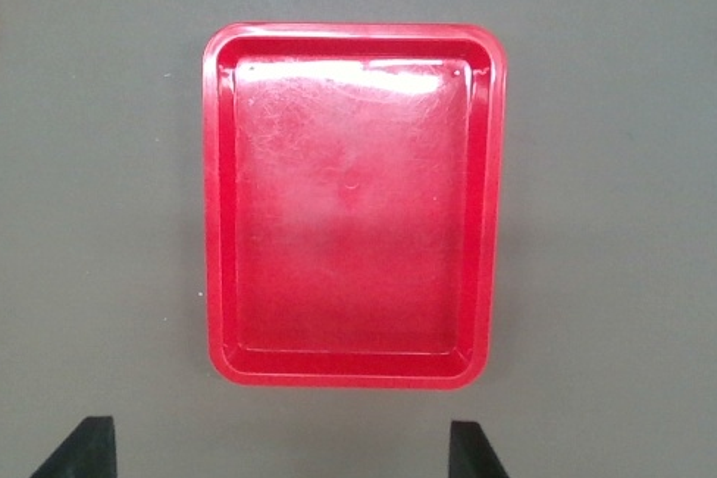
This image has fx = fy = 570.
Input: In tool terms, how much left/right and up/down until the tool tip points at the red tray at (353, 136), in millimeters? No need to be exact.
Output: 40 millimetres to the right, then 100 millimetres up
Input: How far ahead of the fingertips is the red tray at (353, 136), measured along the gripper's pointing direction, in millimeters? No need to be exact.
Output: 381 millimetres
